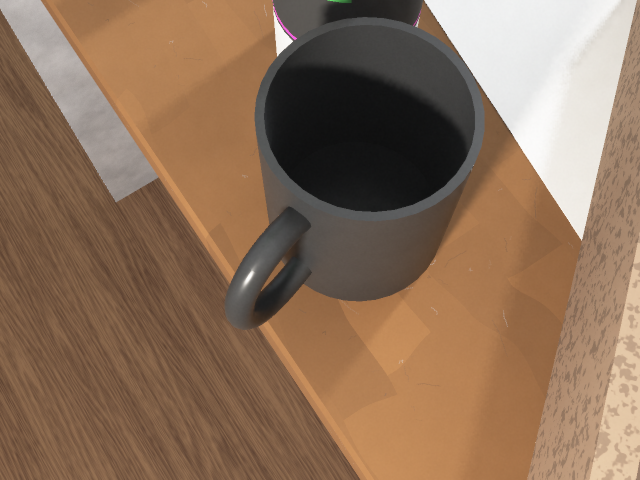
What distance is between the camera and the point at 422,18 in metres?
0.366

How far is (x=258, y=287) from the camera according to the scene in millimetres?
250

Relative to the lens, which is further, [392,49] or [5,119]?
[5,119]

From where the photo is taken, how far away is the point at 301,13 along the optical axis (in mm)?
293

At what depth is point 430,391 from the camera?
30.8 cm

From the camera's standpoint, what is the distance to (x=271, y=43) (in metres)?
0.361

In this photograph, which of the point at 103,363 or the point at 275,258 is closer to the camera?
the point at 275,258

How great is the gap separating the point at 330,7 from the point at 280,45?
0.179ft

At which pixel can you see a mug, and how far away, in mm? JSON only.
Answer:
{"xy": [356, 151], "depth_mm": 338}

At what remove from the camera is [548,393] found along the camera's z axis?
0.305 metres

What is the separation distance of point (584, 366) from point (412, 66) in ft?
0.382

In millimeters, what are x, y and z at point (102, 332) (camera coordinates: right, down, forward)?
(-334, 142, 1235)

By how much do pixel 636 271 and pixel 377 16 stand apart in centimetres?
12.5

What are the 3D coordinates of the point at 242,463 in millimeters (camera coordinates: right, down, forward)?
(-113, 325, 1169)

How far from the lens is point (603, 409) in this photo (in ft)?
0.759

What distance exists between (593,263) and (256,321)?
0.126 meters

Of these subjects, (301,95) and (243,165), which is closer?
(301,95)

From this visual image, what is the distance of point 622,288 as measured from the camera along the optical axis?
0.250 meters
